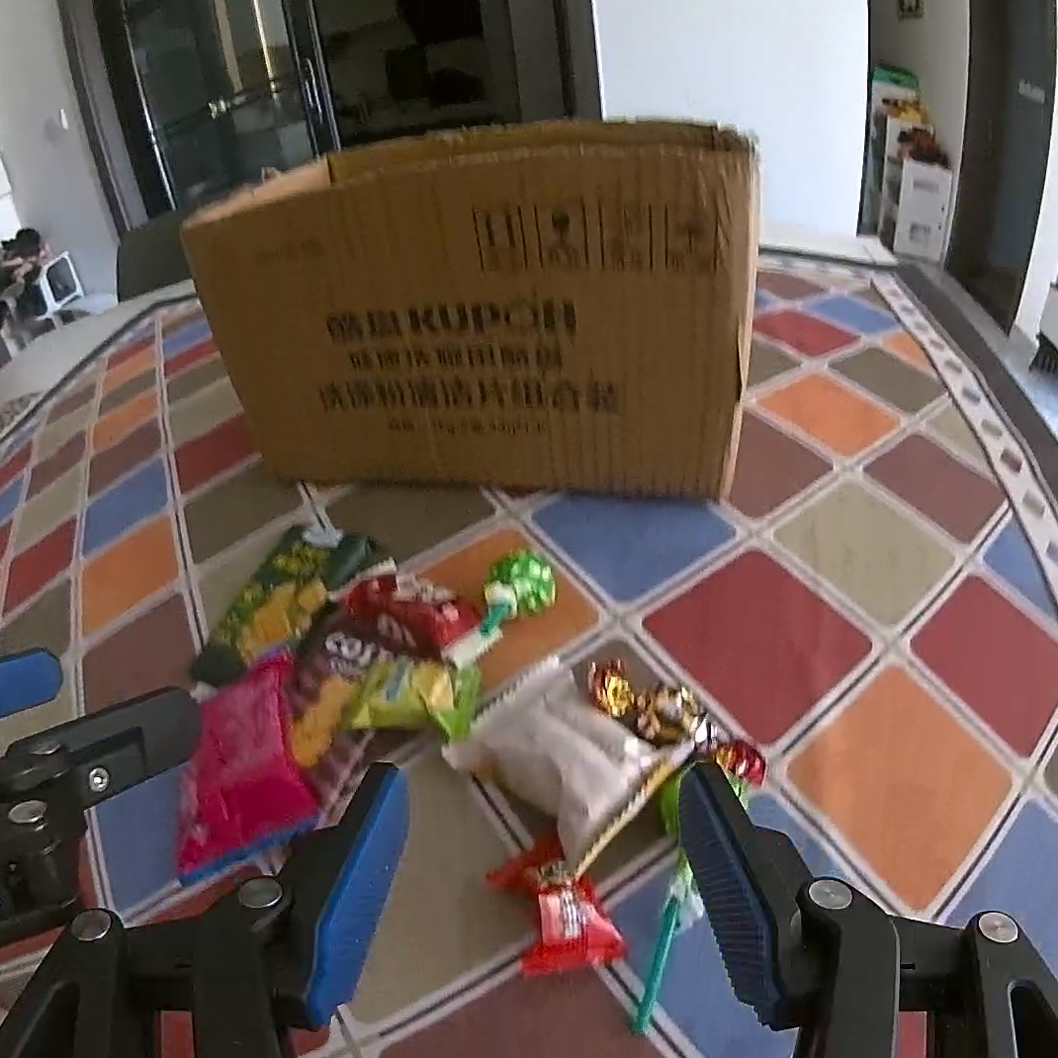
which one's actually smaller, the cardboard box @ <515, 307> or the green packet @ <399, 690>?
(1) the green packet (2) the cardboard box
1
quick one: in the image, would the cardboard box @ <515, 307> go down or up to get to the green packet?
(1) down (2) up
1
